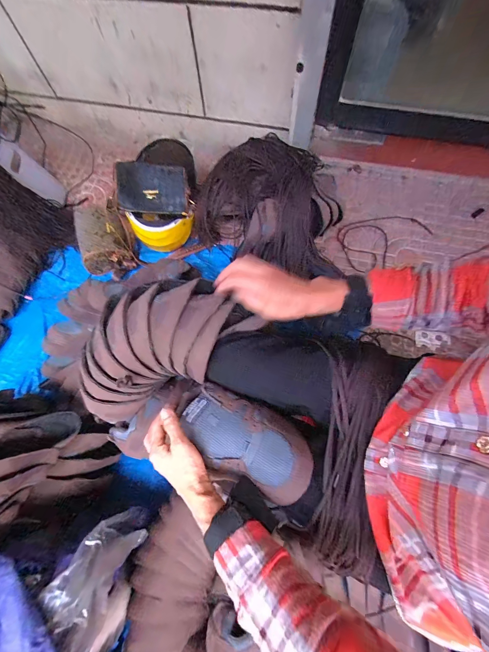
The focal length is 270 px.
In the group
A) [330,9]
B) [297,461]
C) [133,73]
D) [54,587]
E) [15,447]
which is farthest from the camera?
[133,73]

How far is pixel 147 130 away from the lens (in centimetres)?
115.1

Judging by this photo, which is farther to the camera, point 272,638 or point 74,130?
point 74,130

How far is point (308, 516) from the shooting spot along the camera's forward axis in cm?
35.2

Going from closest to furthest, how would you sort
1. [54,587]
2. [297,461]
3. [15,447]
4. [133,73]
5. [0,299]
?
[297,461]
[54,587]
[15,447]
[0,299]
[133,73]

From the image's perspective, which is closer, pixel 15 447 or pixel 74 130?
pixel 15 447

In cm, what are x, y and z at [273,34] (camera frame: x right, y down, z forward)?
(8.2, -83.1, 76.6)

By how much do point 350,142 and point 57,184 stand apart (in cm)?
123.5

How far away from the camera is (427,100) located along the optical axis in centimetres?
102.8

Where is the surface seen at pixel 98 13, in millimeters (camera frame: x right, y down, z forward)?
(-447, -959, 825)

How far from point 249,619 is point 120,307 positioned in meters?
0.425

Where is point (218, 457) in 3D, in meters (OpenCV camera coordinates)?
(-0.036, 0.186, 0.380)

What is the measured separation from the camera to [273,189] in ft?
2.803

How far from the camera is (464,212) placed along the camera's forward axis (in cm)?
102.1

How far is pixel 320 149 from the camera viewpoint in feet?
3.923

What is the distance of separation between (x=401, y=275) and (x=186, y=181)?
0.742 meters

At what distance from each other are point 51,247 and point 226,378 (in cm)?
94.1

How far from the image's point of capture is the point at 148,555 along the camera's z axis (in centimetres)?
56.1

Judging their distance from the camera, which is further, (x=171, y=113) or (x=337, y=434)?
(x=171, y=113)

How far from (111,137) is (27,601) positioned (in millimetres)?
1510

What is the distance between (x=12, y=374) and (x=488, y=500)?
113.5cm

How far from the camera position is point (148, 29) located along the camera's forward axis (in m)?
0.831

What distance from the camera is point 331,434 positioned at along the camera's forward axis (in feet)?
1.263
